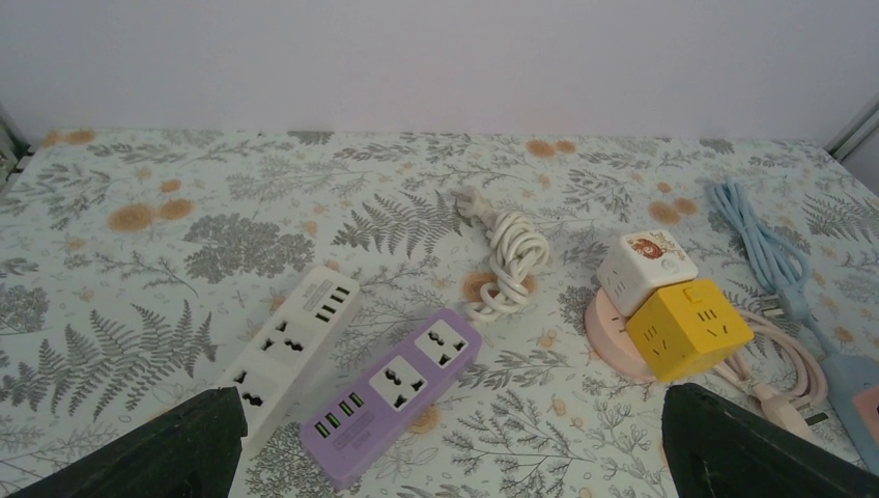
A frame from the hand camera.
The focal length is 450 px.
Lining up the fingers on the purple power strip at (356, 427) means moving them 6.5 cm left and 18.0 cm down.
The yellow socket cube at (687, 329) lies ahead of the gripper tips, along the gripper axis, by 21.7 cm.
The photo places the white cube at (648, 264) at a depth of 38.2 cm.
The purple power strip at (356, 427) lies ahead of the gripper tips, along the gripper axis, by 16.3 cm.
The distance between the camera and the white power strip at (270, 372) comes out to 33.7 cm.
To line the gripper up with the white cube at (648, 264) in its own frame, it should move 17.1 cm right and 10.2 cm down.
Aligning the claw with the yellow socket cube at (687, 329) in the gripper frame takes 18.6 cm right and 13.1 cm down.
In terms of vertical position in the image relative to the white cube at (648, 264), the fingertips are further down.
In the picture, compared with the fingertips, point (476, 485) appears lower.
